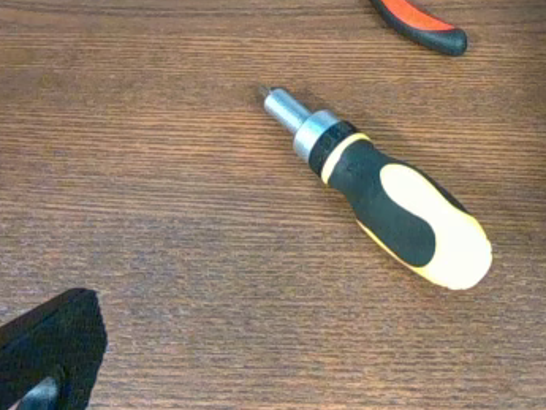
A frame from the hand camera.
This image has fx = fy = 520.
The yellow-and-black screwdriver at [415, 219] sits 3.2 in from the gripper's fingertips.
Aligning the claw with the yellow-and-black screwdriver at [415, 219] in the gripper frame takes 0.9 in right and 1.2 in down.
